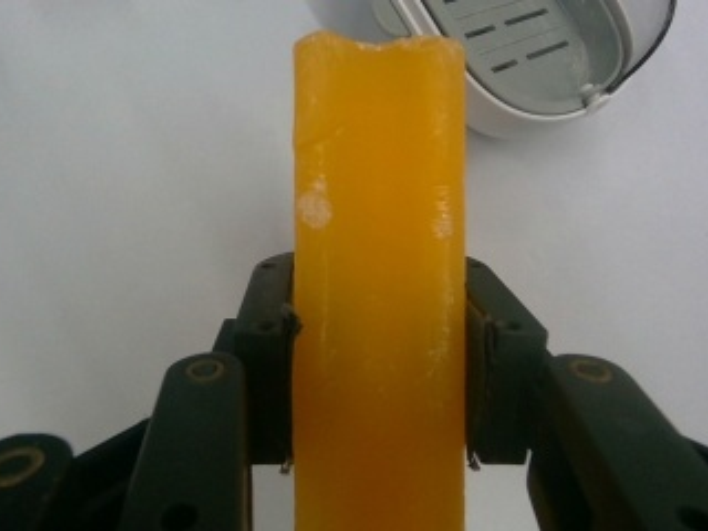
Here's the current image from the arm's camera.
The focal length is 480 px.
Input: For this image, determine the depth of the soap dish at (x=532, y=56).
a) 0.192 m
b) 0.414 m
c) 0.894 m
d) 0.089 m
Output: a
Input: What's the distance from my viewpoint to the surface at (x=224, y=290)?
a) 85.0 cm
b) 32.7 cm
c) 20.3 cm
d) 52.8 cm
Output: c
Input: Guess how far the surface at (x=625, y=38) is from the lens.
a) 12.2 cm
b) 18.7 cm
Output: b
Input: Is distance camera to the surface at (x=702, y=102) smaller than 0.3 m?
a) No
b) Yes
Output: b
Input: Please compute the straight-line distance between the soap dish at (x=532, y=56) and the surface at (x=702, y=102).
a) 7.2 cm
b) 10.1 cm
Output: b
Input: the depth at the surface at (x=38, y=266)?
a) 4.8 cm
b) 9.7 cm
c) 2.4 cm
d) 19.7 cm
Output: d
